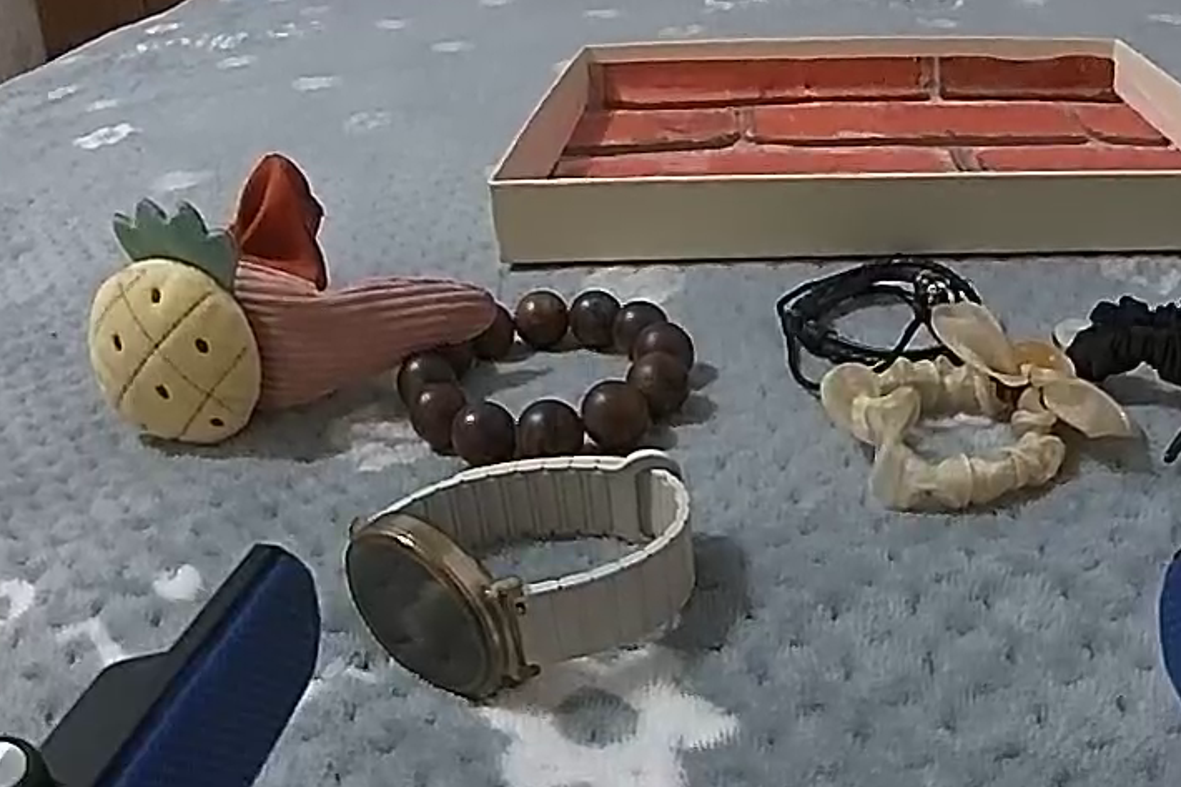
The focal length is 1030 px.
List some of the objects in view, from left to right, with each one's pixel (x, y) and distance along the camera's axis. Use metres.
- pineapple hair clip: [203, 328], 0.277 m
- wristwatch: [418, 583], 0.199 m
- brown bead bracelet: [616, 418], 0.291 m
- black hair tie: [809, 315], 0.356 m
- beige bow scrunchie: [1033, 388], 0.273 m

